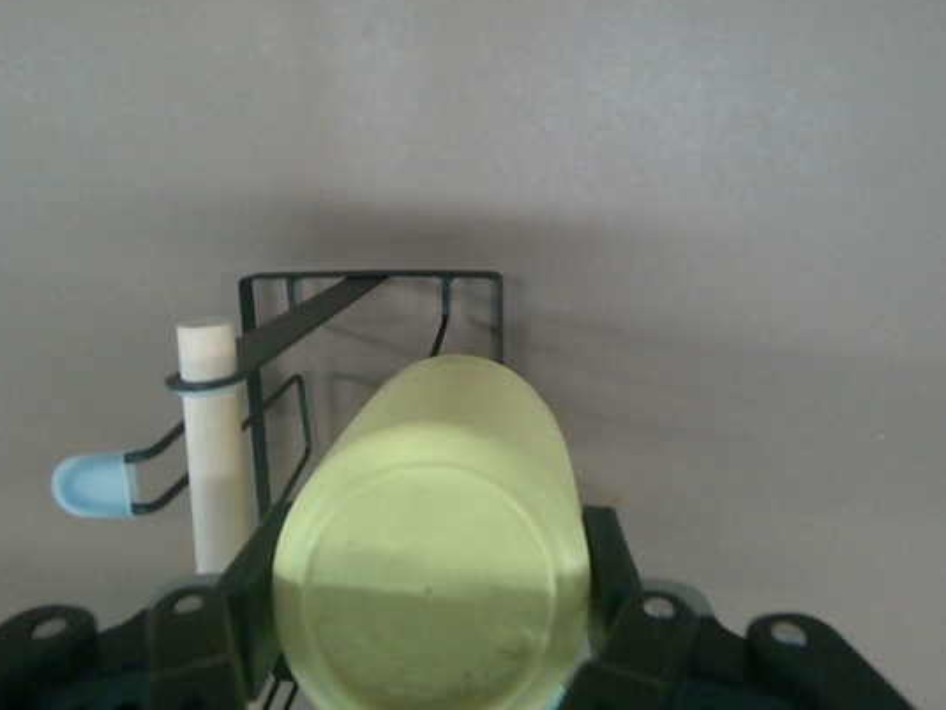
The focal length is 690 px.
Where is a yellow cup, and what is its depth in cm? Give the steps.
Pixel: (431, 576)
Edge pixels: (281, 533), (583, 533)
Size in the image = 583 - 281 = 302 px
True size ≈ 5.7 cm
Depth = focal length × true size / size in the image = 690 × 5.7 / 302 = 13.0 cm
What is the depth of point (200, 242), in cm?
34.7
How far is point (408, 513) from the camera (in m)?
0.127
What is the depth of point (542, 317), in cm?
34.0
